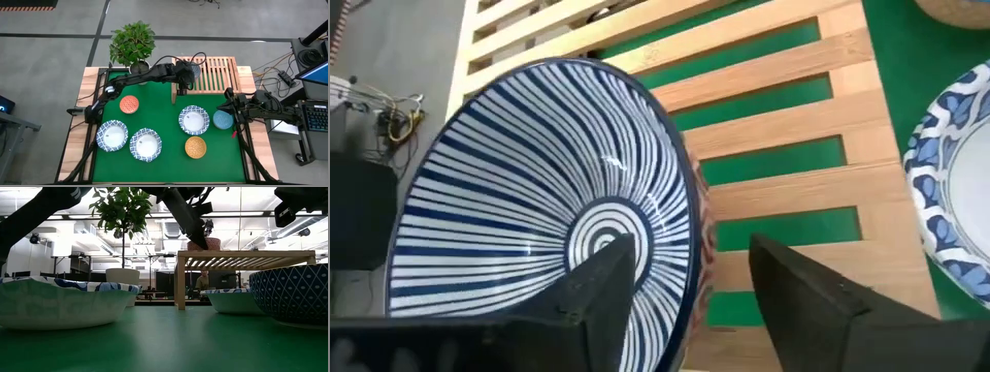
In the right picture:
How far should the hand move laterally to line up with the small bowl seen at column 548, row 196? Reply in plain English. Approximately 0.059 m left.
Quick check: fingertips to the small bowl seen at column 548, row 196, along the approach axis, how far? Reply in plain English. I'd say 0.036 m.
